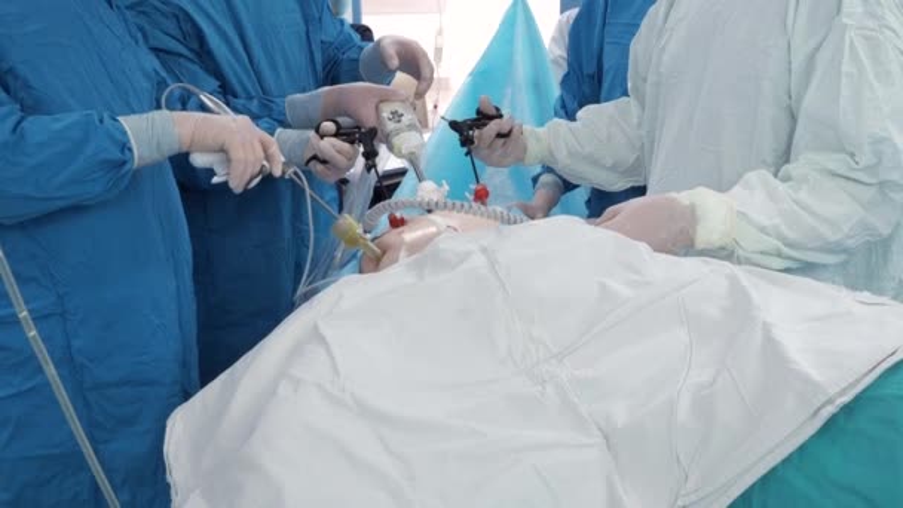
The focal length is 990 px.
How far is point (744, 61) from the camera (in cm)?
140.2
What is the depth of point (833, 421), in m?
1.012
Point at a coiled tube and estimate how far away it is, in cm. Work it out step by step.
Position in the image: (440, 207)
Opposite edges: (367, 211), (529, 219)
Size in pixels = √((529 − 367)² + (219 − 211)²) = 162 px
Actual size ≈ 23.6 cm
Distance from the camera = focal length × actual size ÷ size in pixels = 990 × 23.6 ÷ 162 = 144.2 cm
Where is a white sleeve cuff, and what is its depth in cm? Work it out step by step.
Position in the image: (712, 219)
Opposite edges: (698, 187), (724, 247)
Size in pixels = √((724 − 698)² + (247 − 187)²) = 65 px
Actual size ≈ 8.6 cm
Distance from the camera = focal length × actual size ÷ size in pixels = 990 × 8.6 ÷ 65 = 131.0 cm
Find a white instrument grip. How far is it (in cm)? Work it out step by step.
Position in the image: (217, 165)
Opposite edges: (189, 156), (259, 181)
Size in pixels = √((259 − 189)² + (181 − 156)²) = 74 px
Actual size ≈ 10.6 cm
Distance from the camera = focal length × actual size ÷ size in pixels = 990 × 10.6 ÷ 74 = 141.8 cm
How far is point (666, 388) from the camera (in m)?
1.062
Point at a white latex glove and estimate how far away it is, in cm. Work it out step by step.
Position in the image: (230, 144)
Opposite edges: (173, 116), (281, 171)
Size in pixels = √((281 − 173)² + (171 − 116)²) = 121 px
Actual size ≈ 17.1 cm
Distance from the camera = focal length × actual size ÷ size in pixels = 990 × 17.1 ÷ 121 = 139.9 cm
